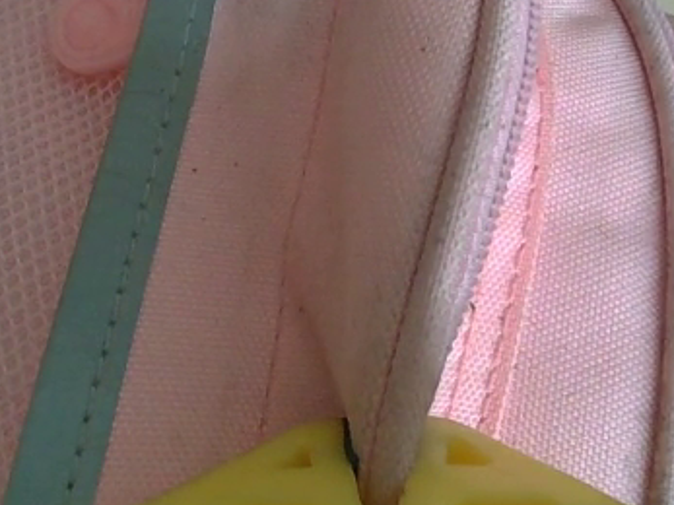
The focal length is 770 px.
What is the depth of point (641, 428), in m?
0.115
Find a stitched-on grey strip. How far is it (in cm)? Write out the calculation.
Position in the image: (113, 269)
Endpoints: (92, 197), (162, 216)
Span in the image = √((162 - 92)² + (216 - 197)²) = 73 px
Physical span ≈ 1.0 cm
Depth = focal length × physical span / span in the image = 770 × 1.0 / 73 = 10.5 cm
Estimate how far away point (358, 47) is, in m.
0.103
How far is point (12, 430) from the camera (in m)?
0.110
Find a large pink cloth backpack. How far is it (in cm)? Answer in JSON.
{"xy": [424, 168], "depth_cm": 9.0}
